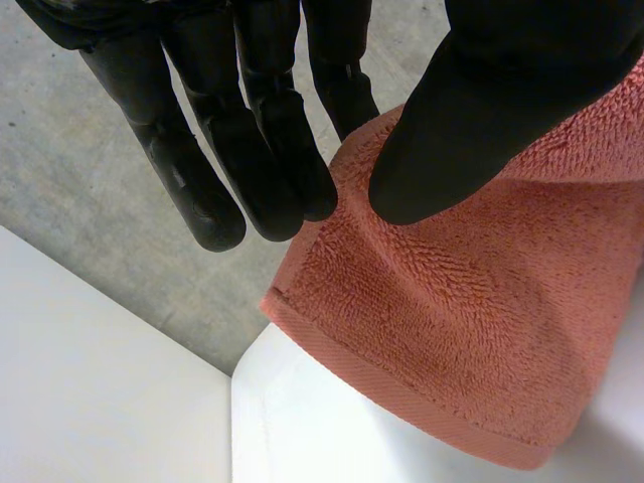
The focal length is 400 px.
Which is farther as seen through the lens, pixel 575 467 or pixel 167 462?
pixel 167 462

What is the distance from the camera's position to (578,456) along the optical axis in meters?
0.20

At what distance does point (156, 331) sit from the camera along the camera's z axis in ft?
2.03

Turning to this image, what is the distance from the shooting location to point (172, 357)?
1.937 ft

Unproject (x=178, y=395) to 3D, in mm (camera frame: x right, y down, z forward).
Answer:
(-192, 201, 521)

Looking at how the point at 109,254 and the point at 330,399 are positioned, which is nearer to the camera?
the point at 330,399

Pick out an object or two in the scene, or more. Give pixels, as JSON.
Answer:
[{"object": "flat stitched hem", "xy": [403, 404]}]

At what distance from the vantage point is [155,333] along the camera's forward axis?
61.3 centimetres

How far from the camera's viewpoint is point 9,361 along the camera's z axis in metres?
0.38

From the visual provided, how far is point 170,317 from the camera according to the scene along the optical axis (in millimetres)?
640

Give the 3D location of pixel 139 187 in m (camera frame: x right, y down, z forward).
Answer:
(-0.274, -0.085, 0.588)

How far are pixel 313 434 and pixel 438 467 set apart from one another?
0.516 feet

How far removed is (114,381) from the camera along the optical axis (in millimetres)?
457

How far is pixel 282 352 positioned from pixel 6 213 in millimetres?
439

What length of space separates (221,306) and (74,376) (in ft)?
0.84

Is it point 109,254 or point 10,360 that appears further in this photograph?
point 109,254

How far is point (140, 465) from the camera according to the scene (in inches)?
15.18

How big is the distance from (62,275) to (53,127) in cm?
20.9
